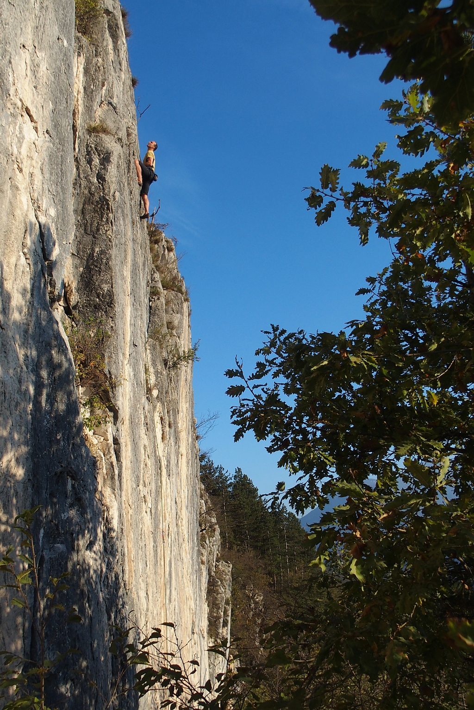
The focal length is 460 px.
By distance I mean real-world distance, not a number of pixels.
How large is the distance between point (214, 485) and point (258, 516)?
5.54 m

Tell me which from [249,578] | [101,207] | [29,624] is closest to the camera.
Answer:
[29,624]

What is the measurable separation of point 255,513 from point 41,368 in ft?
154

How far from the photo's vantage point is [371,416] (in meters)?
3.61

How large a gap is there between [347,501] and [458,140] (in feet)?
7.90

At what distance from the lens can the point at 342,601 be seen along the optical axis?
3.44 meters

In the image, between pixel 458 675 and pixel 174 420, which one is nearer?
pixel 458 675

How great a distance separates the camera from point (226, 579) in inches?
1054

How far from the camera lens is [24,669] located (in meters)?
4.15

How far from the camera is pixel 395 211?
2.79m

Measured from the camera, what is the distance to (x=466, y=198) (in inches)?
110

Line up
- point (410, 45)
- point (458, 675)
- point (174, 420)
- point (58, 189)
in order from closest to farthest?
point (410, 45)
point (458, 675)
point (58, 189)
point (174, 420)

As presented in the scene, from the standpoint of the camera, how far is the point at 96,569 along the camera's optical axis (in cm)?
632

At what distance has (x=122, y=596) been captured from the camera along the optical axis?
7.59m

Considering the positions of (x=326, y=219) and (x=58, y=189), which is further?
(x=58, y=189)

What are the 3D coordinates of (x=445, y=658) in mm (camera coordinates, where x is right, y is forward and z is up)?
(1174, 2568, -1714)

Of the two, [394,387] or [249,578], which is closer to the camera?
[394,387]

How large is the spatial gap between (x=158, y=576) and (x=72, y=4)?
1210cm

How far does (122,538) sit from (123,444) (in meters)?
1.68

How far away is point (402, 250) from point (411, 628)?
304cm

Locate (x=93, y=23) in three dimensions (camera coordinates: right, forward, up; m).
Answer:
(-3.46, 10.97, 7.98)

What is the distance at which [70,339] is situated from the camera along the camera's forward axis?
26.4ft

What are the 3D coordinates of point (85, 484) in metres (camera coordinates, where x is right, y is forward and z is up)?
(-2.09, 6.28, -1.79)
